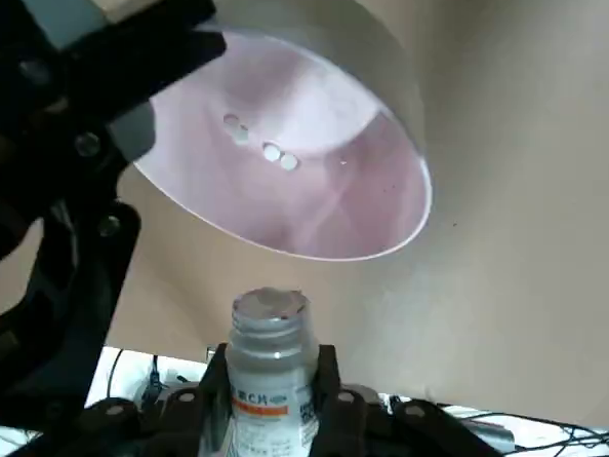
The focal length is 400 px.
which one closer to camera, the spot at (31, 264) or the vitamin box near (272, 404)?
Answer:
The vitamin box near (272, 404).
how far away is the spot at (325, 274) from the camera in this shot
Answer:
49.0 cm.
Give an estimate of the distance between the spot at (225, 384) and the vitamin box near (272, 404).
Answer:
1.7 cm.
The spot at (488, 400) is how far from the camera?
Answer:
58.7 cm.
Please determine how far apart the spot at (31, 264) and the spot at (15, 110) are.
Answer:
53.7 cm.
